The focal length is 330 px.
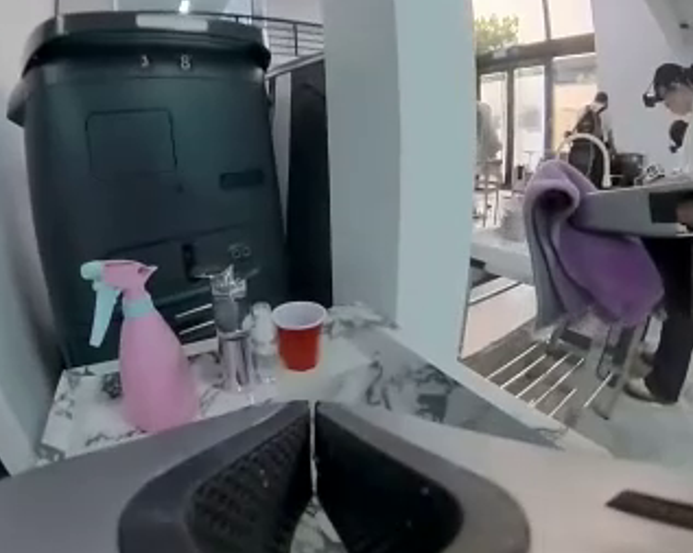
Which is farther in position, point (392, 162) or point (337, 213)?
point (337, 213)

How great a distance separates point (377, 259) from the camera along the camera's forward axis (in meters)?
0.62

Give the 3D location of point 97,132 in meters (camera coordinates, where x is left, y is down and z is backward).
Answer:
(0.420, -0.240, -0.437)

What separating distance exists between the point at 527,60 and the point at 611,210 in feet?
18.82

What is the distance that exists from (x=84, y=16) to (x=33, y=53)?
0.357 ft

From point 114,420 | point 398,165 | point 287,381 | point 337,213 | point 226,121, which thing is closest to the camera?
point 114,420

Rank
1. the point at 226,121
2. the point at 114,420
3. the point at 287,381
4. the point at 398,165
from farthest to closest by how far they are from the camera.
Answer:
1. the point at 226,121
2. the point at 398,165
3. the point at 287,381
4. the point at 114,420

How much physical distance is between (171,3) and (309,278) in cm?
568.8

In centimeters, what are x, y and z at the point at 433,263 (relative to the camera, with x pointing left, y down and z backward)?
(-16.5, -2.3, -61.9)

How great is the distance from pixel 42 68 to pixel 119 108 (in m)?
0.16

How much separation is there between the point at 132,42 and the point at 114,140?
17.5cm

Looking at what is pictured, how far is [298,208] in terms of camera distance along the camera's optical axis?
997mm

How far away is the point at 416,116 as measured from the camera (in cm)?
50.0

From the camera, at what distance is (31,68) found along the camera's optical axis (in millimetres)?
349

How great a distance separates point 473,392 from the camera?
1.092 ft

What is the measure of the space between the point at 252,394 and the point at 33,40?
2.138 feet

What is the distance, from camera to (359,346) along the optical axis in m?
0.48

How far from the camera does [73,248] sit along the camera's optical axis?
47.7 centimetres

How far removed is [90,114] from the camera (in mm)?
422

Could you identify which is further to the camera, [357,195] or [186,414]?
[357,195]

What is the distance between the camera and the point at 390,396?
454mm

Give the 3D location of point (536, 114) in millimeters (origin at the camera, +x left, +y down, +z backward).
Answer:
(-3019, -2440, -4493)

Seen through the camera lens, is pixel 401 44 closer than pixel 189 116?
Yes
